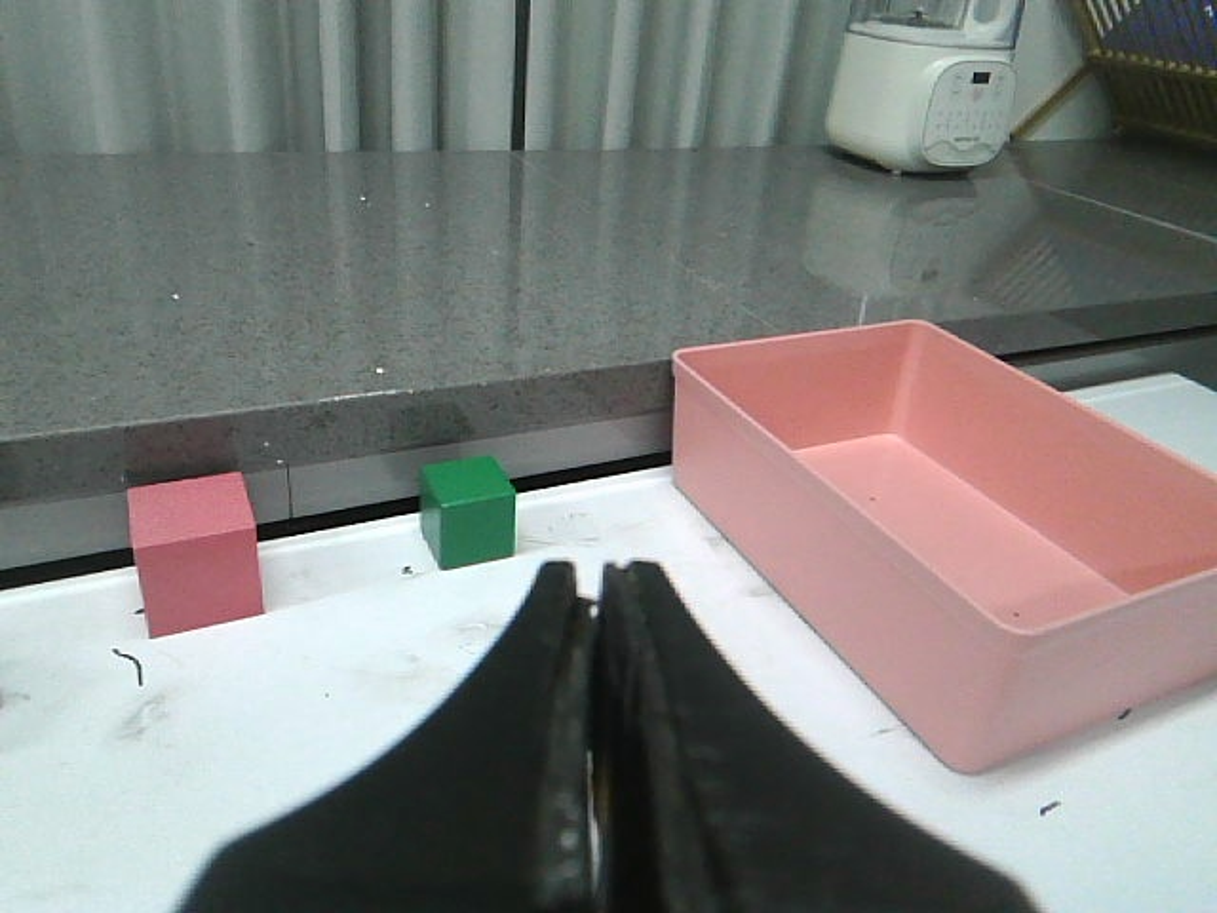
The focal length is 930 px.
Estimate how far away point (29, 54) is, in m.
0.977
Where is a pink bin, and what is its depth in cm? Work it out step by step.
Position in the image: (999, 552)
Edges: (805, 335), (1153, 696)
Size in the image = √((1153 - 805)² + (696 - 335)²) = 501 px
Actual size ≈ 31.7 cm
Distance from the camera = focal length × actual size / size in the image = 930 × 31.7 / 501 = 58.8 cm
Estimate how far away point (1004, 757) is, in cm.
46.7
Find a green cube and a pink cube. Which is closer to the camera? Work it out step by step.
Green cube: pixel (466, 495), depth ≈ 56.7 cm
Pink cube: pixel (193, 524), depth ≈ 50.0 cm
Compare the depths: 50.0 < 56.7
Closer to the camera: pink cube
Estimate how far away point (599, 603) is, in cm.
12.2
